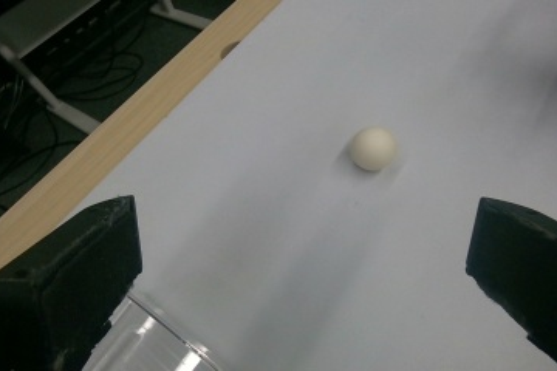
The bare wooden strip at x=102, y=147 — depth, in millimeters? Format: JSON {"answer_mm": 426}
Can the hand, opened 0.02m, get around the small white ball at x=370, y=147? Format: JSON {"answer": false}
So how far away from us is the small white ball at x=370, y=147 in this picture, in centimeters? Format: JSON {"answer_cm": 29.5}
